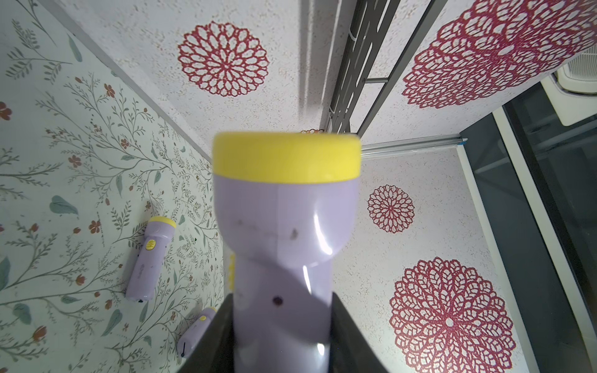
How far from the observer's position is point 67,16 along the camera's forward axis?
10.44 inches

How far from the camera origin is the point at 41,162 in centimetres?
21.6

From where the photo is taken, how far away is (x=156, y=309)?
362mm

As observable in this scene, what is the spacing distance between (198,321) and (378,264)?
58.6 centimetres

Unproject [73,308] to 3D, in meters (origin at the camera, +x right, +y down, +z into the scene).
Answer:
(-0.234, 0.130, 0.232)

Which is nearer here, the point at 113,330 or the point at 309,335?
the point at 309,335

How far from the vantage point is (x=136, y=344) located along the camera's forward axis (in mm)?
310

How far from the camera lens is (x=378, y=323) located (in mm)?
690

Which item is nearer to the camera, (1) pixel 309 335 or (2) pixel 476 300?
(1) pixel 309 335

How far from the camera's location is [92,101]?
282 mm

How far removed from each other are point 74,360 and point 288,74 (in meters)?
0.500

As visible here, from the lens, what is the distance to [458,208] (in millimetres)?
743

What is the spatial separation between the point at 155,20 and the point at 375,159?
2.483ft

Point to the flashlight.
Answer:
[284,226]

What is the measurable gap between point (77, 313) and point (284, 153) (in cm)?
32.9

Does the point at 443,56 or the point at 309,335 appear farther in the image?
the point at 443,56

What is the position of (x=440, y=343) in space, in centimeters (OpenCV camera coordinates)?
(49.3, 46.9, 65.8)

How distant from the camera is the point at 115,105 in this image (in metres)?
0.320
